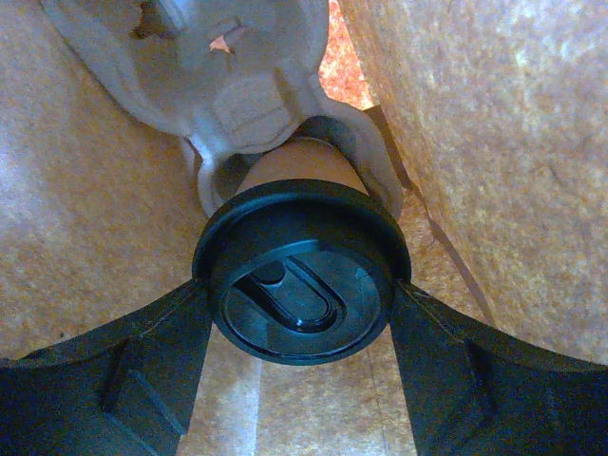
<question>Can you tell how far the coffee near 301,257 is from the camera? No need to be exact.</question>
<answer>Looks like 0.13 m.</answer>
